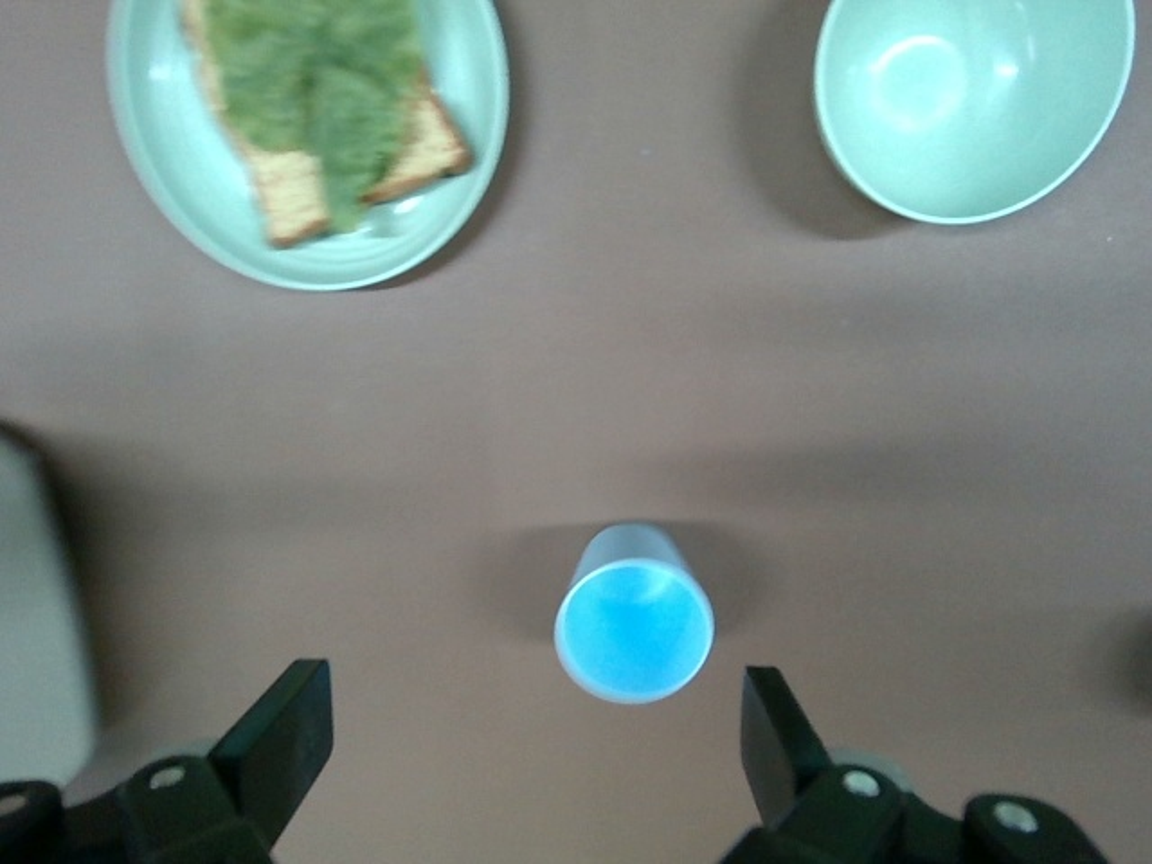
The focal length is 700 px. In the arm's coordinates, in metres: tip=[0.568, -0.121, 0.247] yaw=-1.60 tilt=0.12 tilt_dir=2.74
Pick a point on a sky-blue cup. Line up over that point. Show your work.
Sky-blue cup: at (634, 620)
Spot straight below the gripper: (583, 458)
Gap right in the image: about 0.029 m
Gap up in the image: about -0.098 m
Image right, in the arm's axes = (cos(yaw), sin(yaw)) = (cos(-1.60), sin(-1.60)) = (-0.029, -1.000)
Image up, in the arm's axes = (-sin(yaw), cos(yaw)) = (1.000, -0.029)
Move = gap right * image right + gap up * image up = 0.029 * (-0.029, -1.000) + (-0.098) * (1.000, -0.029) = (-0.099, -0.026) m
New position = tip + move = (0.568, -0.121) + (-0.099, -0.026) = (0.469, -0.147) m
Distance to move = sqrt((-0.099)^2 + (-0.026)^2) = 0.102 m
Lined up before the move (within 0.02 m)? 0.102 >= 0.02, so no
